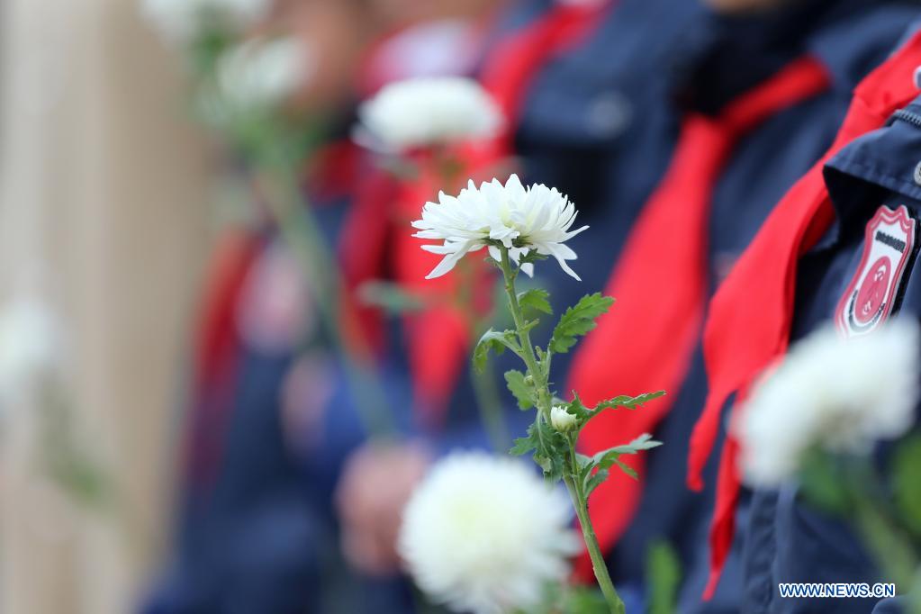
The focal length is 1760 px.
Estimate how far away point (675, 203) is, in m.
1.316
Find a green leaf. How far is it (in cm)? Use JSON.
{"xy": [613, 460], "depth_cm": 82.2}
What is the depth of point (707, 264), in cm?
128.5
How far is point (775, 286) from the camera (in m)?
1.018
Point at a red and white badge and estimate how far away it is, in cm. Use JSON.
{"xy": [878, 273], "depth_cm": 94.6}
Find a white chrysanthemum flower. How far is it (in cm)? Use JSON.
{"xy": [499, 222], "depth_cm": 79.4}
